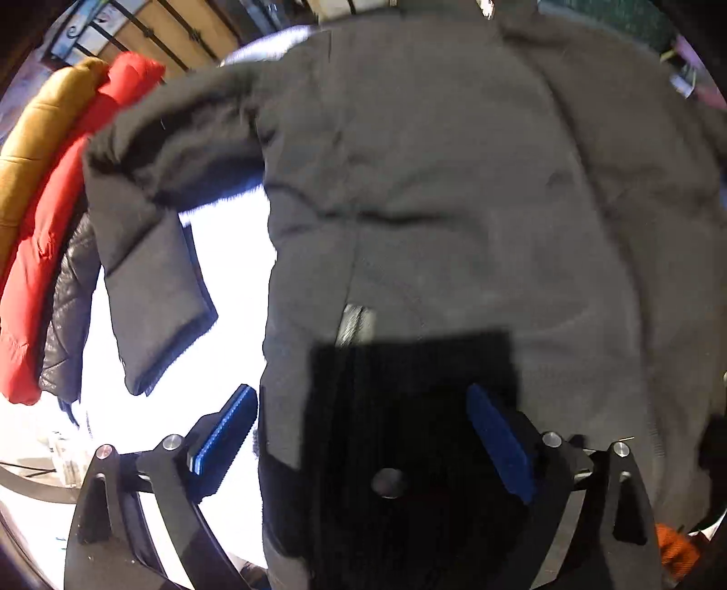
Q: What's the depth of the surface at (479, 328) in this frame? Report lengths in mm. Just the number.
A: 122
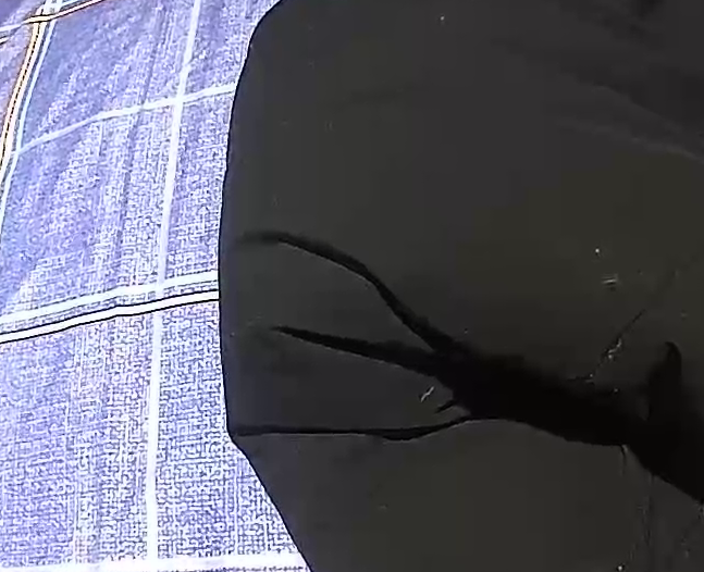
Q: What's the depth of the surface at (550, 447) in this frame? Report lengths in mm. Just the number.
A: 256
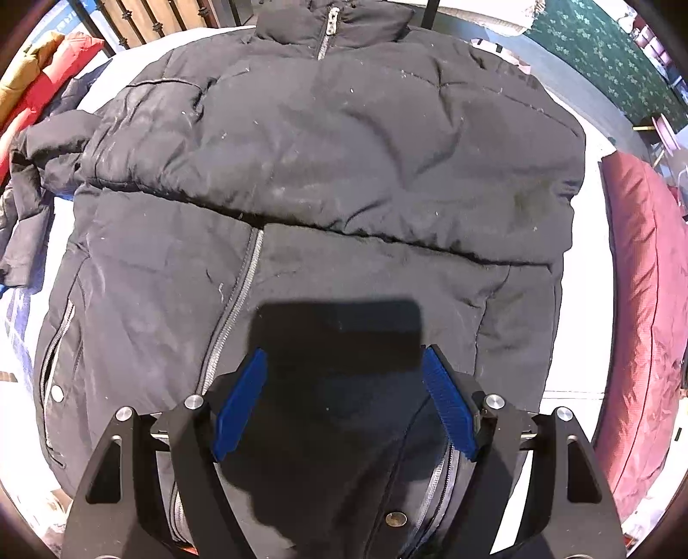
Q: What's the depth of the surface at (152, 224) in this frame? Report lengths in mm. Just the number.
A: 228
